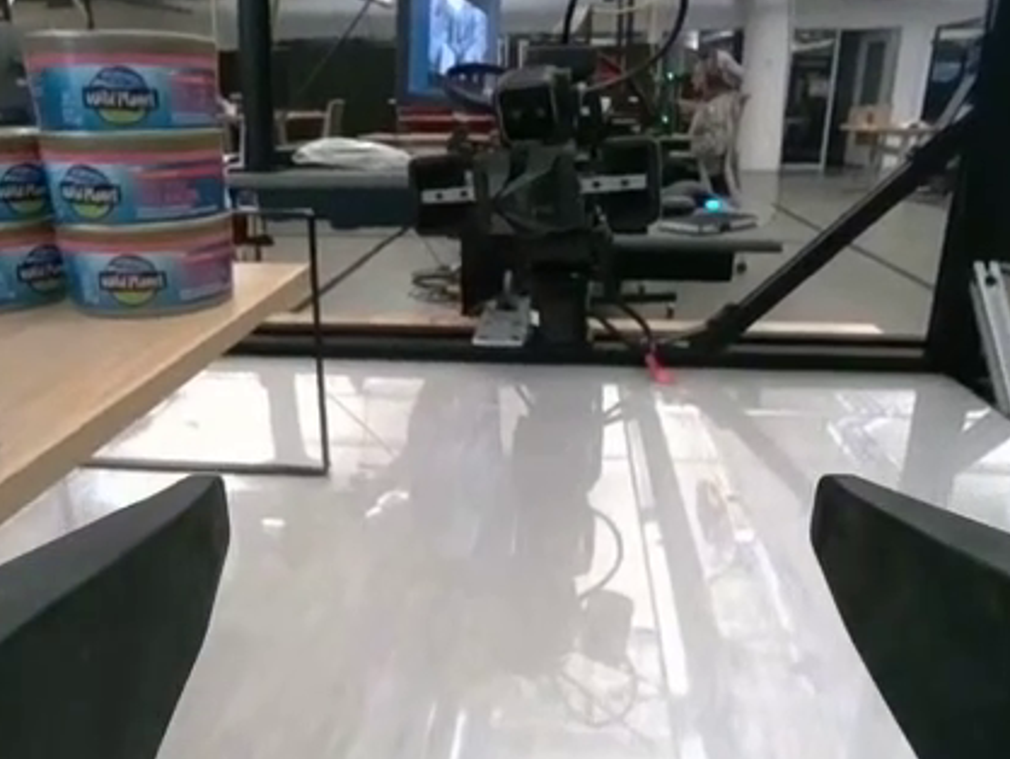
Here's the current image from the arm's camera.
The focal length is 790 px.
Let's figure out how wide the tuna can at (117, 80) is. Give it in meters. Answer: The tuna can at (117, 80): about 0.040 meters.
Length of the tuna can at (117, 80) in meters? Answer: About 0.078 meters.
